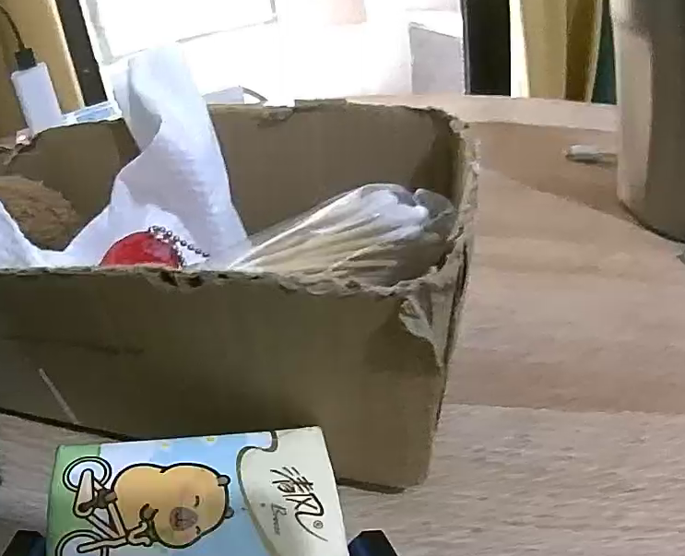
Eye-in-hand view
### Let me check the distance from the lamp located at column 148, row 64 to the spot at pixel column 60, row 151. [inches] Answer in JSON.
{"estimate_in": null}

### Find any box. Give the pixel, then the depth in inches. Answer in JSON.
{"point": [171, 359], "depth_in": 5.0}

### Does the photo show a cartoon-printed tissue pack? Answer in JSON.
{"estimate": true}

